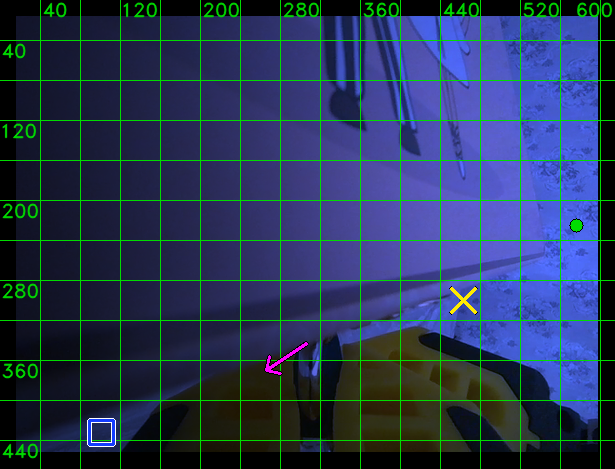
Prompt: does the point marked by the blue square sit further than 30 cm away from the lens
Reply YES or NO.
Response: NO.

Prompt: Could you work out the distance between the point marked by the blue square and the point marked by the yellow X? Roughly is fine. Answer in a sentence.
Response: A straight line from the point marked by the blue square to the point marked by the yellow X would be 57 cm long.

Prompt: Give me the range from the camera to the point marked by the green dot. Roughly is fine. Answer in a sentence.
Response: The camera sees the point marked by the green dot at a depth of 49 cm.

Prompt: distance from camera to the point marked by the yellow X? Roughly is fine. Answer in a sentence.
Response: The range from the camera to the point marked by the yellow X is 60 cm.

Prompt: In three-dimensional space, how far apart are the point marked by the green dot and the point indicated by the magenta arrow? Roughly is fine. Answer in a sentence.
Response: The vector from the point marked by the green dot to the point indicated by the magenta arrow has a length of 57 cm.

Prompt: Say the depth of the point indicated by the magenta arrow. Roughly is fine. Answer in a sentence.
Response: The point indicated by the magenta arrow lies at roughly 8 cm from the camera.

